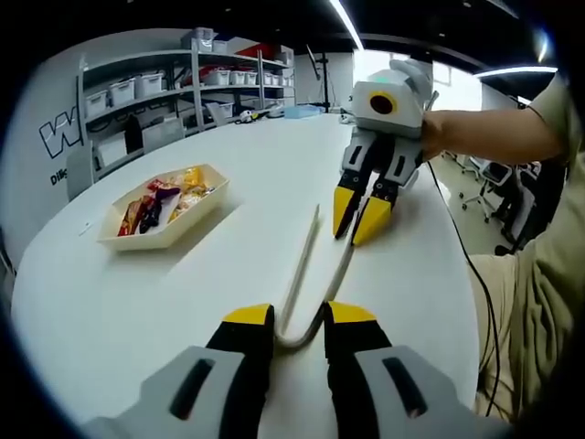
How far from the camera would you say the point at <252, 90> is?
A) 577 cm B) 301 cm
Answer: B)
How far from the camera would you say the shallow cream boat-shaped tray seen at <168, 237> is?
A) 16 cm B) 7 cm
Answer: A)
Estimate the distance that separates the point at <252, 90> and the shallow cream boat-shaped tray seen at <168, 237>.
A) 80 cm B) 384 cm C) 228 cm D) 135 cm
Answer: B)
